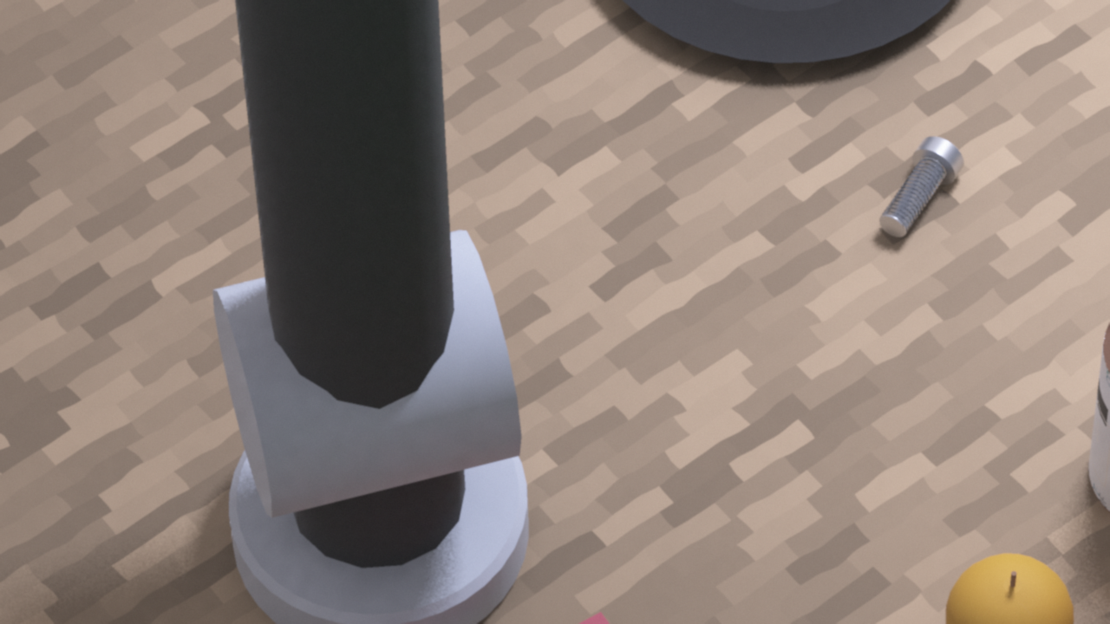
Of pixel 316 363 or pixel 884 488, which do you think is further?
pixel 884 488

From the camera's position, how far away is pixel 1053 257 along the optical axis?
2.439 m

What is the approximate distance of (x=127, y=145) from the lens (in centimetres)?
249.5

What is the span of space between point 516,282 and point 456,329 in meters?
0.247

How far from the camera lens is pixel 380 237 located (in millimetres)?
2080

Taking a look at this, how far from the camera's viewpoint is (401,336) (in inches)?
84.59

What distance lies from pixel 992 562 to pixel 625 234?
0.295 metres

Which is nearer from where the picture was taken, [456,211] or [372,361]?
[372,361]

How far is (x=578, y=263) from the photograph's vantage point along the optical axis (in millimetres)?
2444

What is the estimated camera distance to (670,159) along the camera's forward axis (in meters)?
2.482

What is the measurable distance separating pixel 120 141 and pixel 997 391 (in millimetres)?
473

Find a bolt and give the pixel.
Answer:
[922, 183]

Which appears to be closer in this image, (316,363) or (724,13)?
(316,363)

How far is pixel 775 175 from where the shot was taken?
247.4 cm

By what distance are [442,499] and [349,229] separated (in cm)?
24.6

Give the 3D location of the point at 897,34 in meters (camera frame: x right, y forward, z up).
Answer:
(0.178, 2.505, 0.144)

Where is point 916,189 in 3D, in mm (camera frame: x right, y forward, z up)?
(183, 2444, 62)

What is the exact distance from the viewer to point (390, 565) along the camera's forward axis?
229.6 cm
